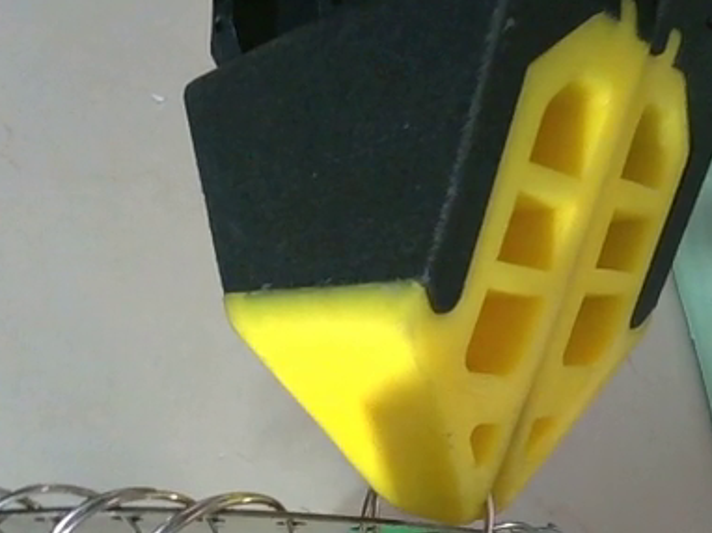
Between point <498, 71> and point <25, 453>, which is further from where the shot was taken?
Point <25, 453>.

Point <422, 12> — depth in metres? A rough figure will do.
0.07m.

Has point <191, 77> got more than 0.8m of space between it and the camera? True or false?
False.

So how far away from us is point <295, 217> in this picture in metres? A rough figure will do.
0.09m.

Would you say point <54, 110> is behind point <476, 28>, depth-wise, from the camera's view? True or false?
True.

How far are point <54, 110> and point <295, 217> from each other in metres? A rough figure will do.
0.27m.

